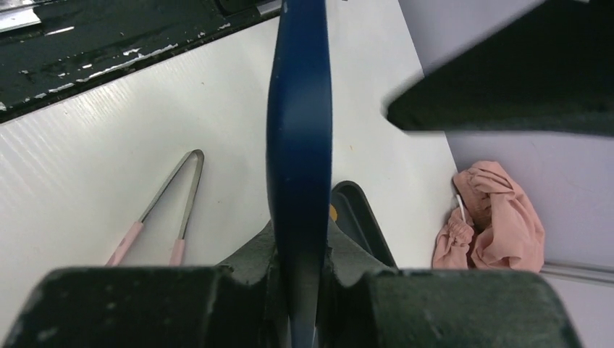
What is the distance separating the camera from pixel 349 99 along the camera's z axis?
0.470m

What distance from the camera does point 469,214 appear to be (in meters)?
0.635

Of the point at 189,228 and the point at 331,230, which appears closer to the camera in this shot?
the point at 331,230

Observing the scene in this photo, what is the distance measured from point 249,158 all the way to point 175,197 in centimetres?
9.1

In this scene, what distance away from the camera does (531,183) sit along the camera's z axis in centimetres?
64.8

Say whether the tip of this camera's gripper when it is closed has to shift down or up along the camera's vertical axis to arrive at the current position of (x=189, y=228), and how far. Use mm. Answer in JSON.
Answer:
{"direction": "down", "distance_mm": 35}

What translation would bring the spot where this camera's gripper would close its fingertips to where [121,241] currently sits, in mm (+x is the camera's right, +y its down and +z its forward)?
(-155, 39, 115)

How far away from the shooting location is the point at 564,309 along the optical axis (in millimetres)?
32

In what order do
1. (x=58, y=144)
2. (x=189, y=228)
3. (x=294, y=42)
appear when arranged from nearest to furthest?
1. (x=294, y=42)
2. (x=58, y=144)
3. (x=189, y=228)

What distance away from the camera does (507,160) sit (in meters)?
0.652

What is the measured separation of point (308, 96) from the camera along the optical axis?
0.212 ft

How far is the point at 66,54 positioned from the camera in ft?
0.810

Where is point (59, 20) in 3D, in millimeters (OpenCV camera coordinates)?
(-194, -122, 245)

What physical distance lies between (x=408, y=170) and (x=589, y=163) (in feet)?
1.086

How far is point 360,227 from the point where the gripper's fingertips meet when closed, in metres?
0.338

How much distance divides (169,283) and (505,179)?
0.721m

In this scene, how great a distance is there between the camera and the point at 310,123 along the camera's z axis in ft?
0.210

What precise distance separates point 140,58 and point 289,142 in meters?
0.282

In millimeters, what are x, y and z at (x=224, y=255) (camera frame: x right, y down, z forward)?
(-84, 84, 325)

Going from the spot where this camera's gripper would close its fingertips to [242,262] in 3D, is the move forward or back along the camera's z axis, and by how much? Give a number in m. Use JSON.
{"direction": "back", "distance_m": 0.071}

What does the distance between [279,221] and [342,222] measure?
15.13 inches

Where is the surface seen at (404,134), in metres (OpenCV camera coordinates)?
(0.179, -0.073, 0.565)

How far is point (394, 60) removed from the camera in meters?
0.557

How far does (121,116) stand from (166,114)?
3.9 centimetres

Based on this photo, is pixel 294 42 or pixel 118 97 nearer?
pixel 294 42

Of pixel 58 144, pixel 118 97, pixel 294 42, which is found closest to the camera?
pixel 294 42
